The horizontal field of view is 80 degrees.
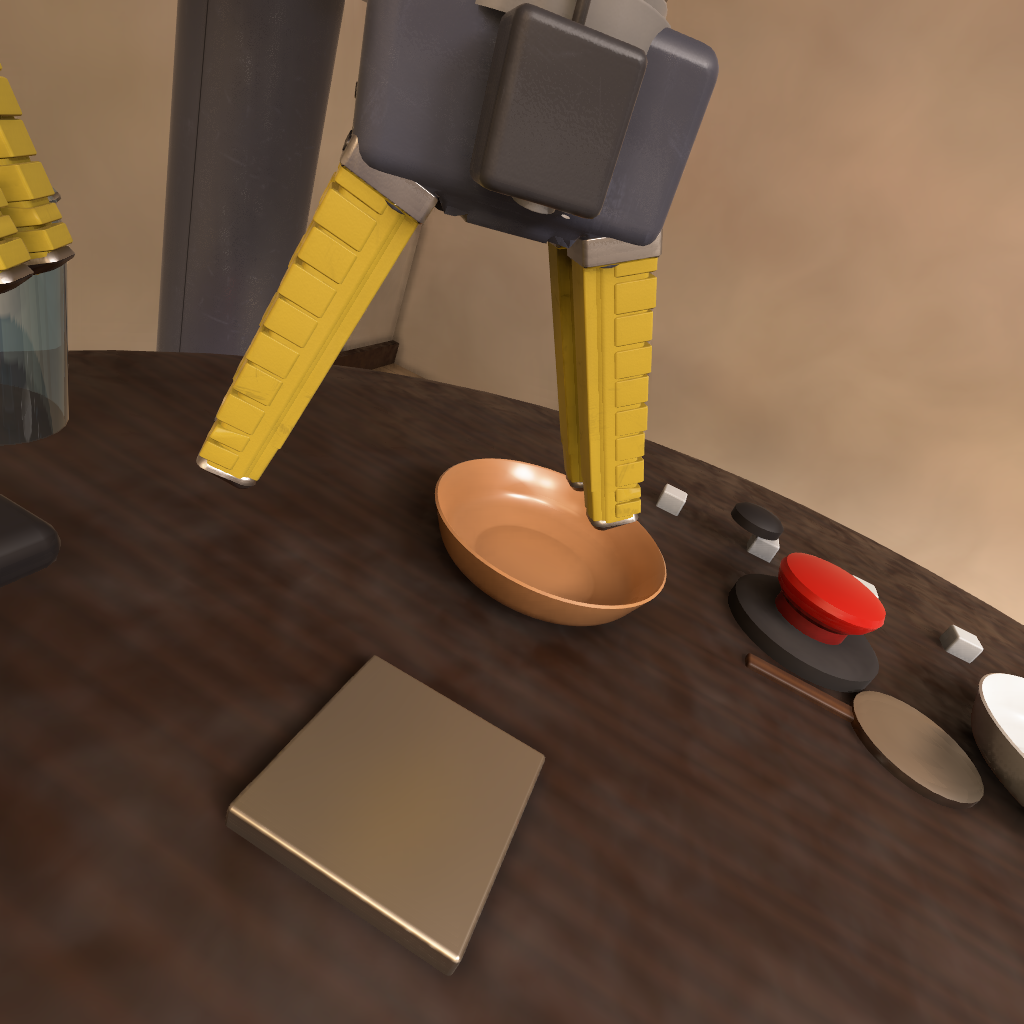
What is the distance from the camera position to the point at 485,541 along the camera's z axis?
1.316 ft

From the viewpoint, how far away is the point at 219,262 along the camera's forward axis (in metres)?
0.668

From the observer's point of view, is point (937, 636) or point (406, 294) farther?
point (406, 294)

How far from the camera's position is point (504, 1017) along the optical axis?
186 millimetres

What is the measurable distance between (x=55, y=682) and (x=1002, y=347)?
2636mm

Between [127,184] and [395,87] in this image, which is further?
[127,184]

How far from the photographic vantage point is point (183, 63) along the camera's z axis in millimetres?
589

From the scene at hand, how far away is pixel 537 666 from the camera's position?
32.1 cm

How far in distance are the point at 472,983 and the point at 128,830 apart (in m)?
0.119

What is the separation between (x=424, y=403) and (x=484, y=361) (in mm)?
2202

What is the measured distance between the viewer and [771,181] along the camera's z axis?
2.084 meters

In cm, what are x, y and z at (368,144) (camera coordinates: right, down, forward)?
(-3.6, -9.2, 15.0)

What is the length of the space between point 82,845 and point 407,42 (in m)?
0.241

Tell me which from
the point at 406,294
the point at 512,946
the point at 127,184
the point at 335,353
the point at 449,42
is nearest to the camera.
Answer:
the point at 449,42

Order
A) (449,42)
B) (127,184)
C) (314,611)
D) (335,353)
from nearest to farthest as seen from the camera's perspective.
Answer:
(449,42)
(335,353)
(314,611)
(127,184)

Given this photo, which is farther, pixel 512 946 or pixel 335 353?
pixel 512 946

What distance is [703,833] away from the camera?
269mm

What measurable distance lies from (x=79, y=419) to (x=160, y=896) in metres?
0.292

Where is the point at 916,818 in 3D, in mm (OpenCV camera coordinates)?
(218, 165, 325)

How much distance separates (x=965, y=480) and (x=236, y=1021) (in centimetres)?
269.4

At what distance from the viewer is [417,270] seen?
2647 millimetres

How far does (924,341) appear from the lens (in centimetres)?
209.8

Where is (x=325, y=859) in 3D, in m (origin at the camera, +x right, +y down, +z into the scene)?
(-0.061, 0.113, 0.196)
